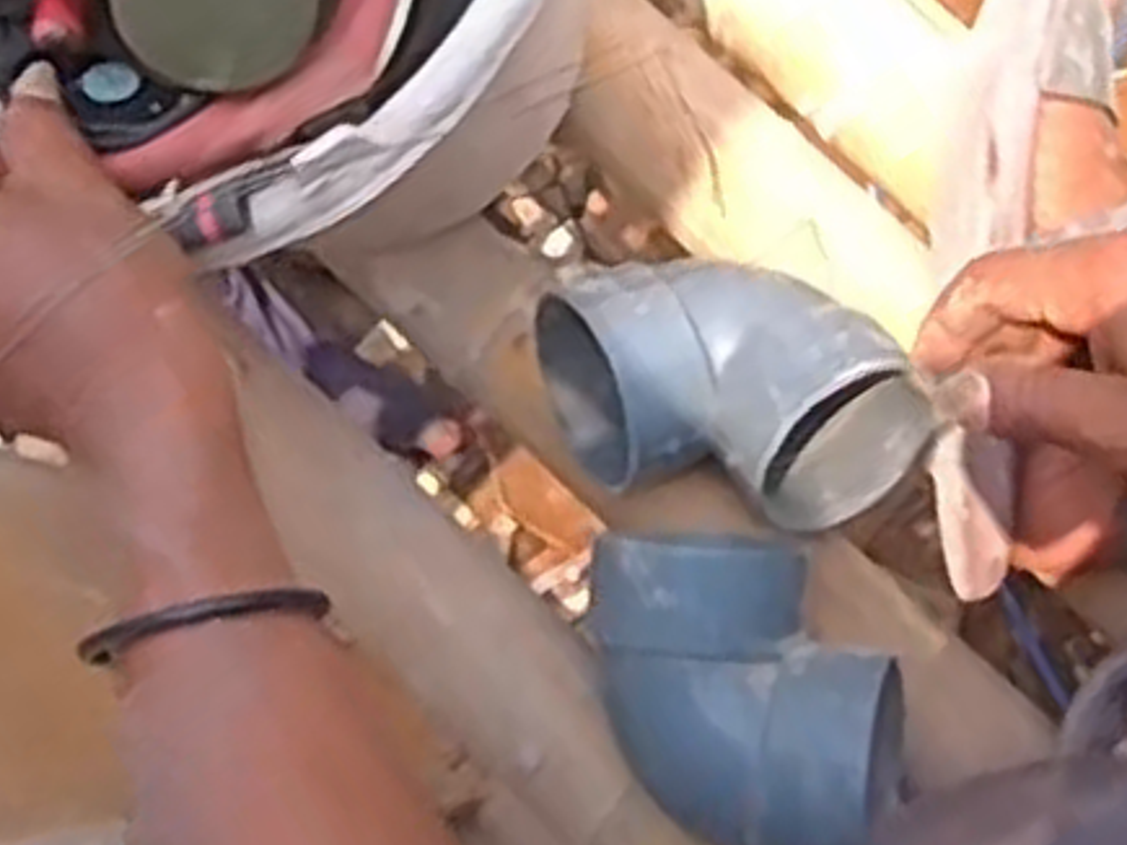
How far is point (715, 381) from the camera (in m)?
0.613
